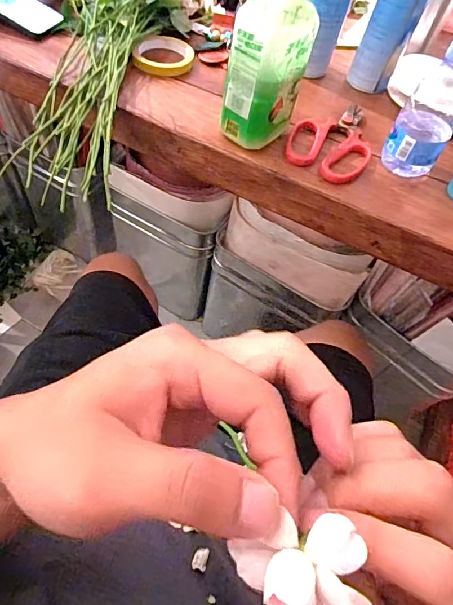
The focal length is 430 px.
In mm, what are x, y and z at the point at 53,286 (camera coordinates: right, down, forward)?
(-516, -57, 1235)

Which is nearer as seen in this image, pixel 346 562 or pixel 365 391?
pixel 346 562

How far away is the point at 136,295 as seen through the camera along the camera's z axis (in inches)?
31.03

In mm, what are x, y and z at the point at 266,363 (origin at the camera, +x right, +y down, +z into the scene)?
(17, 25, 200)

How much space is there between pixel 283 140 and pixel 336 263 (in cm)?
27.3

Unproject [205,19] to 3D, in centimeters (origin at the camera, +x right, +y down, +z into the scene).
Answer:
(-3.9, -51.5, 71.2)

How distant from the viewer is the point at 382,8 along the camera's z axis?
1.871 feet

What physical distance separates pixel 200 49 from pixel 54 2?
27.8cm

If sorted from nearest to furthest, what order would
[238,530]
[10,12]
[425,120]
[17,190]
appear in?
1. [238,530]
2. [425,120]
3. [10,12]
4. [17,190]

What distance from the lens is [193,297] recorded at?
1.171m

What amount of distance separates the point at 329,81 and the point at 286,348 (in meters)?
0.624

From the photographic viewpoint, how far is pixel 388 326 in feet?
2.830

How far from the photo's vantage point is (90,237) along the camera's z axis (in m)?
1.196

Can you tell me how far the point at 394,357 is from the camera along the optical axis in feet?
3.007

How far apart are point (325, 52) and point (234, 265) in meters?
0.436

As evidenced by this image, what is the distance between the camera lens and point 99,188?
1.054 metres

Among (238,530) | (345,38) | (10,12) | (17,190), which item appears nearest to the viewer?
(238,530)

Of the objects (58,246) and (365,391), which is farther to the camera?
(58,246)

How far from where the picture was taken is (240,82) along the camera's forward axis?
1.573 feet

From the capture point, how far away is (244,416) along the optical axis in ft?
0.583

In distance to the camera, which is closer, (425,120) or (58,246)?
(425,120)

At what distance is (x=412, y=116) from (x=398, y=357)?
20.44 inches

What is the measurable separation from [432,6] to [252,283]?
0.582 m
